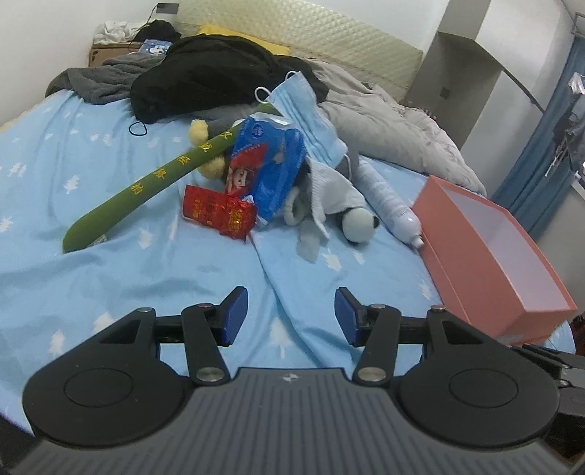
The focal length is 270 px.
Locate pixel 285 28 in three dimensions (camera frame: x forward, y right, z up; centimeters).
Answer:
(148.1, -5.1, 135.6)

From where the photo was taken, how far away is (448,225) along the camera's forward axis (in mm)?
415

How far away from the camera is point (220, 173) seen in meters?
0.37

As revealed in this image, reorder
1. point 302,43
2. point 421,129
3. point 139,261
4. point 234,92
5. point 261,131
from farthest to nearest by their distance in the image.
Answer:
1. point 302,43
2. point 421,129
3. point 234,92
4. point 261,131
5. point 139,261

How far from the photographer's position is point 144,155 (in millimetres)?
426

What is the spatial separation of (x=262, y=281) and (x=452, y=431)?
0.29 meters

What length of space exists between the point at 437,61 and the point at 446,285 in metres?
2.10

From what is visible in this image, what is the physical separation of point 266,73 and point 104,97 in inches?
17.56

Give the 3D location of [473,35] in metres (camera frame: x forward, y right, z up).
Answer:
(1.131, 1.169, 1.261)

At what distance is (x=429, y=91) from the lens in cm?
181.9

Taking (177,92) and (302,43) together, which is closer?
(177,92)

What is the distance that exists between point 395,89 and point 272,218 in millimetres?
1916

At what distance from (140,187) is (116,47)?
1.61 m

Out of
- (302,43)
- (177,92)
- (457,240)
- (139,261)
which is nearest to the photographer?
(139,261)

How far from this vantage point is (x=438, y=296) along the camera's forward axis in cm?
39.7

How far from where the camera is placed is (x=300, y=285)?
1.075 ft

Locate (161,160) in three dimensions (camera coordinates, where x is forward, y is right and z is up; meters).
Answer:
(0.431, -0.229, 0.121)

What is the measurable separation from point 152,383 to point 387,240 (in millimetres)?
465

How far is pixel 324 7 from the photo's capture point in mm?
1424

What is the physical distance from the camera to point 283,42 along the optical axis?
154.8 centimetres

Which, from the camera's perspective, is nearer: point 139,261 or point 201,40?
point 139,261

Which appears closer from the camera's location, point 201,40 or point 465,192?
point 465,192

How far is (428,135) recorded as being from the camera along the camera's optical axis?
1.07 meters
